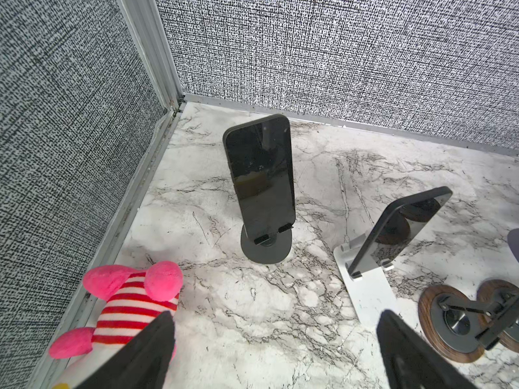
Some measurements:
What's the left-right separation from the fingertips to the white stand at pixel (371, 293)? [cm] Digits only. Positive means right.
+14.4
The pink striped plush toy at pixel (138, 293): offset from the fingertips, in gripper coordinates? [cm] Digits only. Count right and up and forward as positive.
-15.1, -11.0, +11.4
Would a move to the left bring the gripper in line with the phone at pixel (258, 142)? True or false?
true
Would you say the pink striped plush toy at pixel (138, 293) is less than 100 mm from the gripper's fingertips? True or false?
false
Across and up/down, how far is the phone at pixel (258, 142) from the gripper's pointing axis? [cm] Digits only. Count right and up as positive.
-1.4, +3.6
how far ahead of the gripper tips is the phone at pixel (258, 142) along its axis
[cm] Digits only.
15.9
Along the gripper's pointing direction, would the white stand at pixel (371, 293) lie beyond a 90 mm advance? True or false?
true
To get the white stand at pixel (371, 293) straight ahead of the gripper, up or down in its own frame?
down
